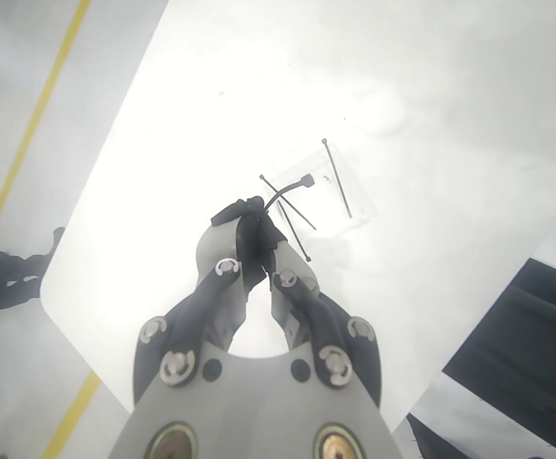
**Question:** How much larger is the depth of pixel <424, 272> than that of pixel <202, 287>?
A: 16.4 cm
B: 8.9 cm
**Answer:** A

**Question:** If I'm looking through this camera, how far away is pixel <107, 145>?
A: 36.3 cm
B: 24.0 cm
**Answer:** A

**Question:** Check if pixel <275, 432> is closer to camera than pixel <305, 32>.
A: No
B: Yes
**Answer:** B

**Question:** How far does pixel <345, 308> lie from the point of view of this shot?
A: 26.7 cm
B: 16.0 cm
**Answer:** A

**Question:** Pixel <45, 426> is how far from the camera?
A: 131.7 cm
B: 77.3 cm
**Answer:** A

